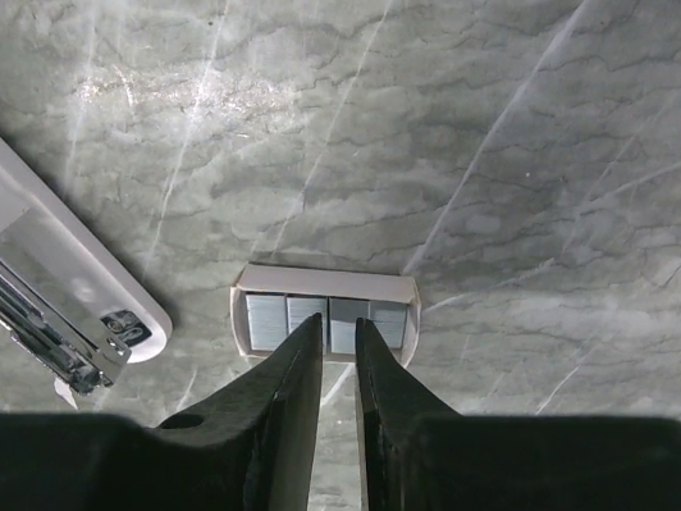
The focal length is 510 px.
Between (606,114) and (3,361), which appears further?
(3,361)

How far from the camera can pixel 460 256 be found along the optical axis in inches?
6.15

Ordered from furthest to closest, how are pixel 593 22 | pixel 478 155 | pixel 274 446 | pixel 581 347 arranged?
pixel 581 347, pixel 478 155, pixel 593 22, pixel 274 446

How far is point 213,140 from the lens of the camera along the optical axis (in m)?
0.14

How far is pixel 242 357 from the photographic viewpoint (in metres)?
0.19

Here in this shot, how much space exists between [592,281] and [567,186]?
37mm

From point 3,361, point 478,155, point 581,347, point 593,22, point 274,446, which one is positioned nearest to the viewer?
point 274,446

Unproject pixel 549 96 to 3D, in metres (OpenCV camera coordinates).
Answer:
(0.053, -0.040, 0.127)

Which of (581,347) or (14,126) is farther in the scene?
(581,347)

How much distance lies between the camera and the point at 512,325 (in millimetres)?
171

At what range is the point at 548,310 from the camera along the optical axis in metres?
0.17

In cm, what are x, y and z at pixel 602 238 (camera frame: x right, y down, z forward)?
(7.9, -0.5, 14.9)

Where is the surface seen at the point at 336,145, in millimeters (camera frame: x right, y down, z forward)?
(-1, -30, 139)

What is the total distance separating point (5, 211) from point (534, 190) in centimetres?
14.6

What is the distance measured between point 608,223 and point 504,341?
0.05m

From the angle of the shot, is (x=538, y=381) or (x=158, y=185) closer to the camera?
(x=158, y=185)

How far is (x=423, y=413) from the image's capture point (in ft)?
0.25

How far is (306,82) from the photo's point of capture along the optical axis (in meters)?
0.13

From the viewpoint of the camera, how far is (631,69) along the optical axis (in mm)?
122

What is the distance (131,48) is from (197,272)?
70 millimetres

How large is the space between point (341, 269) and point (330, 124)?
4.8cm

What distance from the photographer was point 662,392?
184mm

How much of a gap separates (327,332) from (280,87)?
0.07 meters
